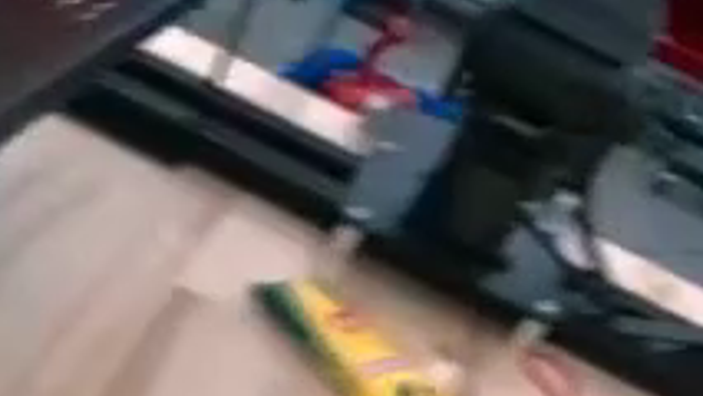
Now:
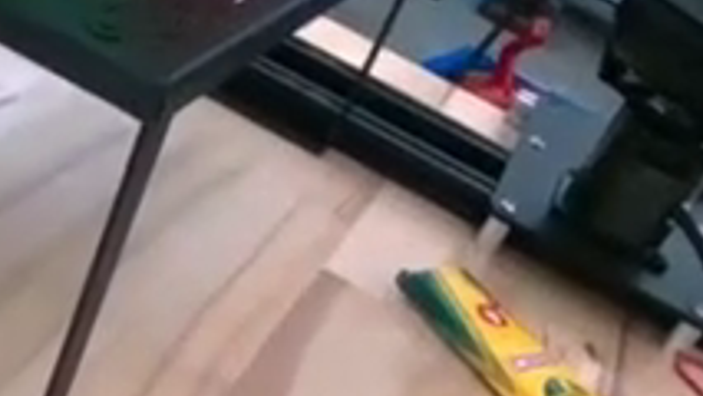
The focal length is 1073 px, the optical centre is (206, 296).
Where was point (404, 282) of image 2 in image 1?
[258, 294]
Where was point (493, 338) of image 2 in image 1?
[346, 345]
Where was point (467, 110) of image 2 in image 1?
[320, 118]
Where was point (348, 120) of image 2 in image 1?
[199, 133]
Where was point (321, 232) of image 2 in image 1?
[175, 248]
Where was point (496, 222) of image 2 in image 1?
[349, 229]
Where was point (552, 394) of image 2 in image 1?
out of view
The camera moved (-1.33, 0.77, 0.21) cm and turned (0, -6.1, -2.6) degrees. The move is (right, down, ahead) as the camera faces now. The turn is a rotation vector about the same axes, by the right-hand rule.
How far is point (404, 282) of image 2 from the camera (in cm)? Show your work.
Match in image 1: (258, 294)
Lens distortion: small
Corrected for the turn = (258, 294) rotated by (0, 6.1, 2.6) degrees = (374, 299)
Parallax in x = 374 - 404 = -30 px
Pixels from centre = 374 - 206 = 168 px
Depth = (focal length * move right - pixels from centre * move ahead) / parallax = (1073 * (-1.33) - 168 * 0.21) / (-30) = (-1427.09 - 35.28) / (-30) = -1462.37 / (-30) = 48.7 cm
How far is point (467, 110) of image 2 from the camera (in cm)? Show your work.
Match in image 1: (320, 118)
Lens distortion: small
Corrected for the turn = (320, 118) rotated by (0, 6.1, 2.6) degrees = (445, 123)
Parallax in x = 445 - 467 = -22 px
Pixels from centre = 445 - 206 = 239 px
Depth = (focal length * move right - pixels from centre * move ahead) / parallax = (1073 * (-1.33) - 239 * 0.21) / (-22) = (-1427.09 - 50.19) / (-22) = -1477.28 / (-22) = 67.1 cm
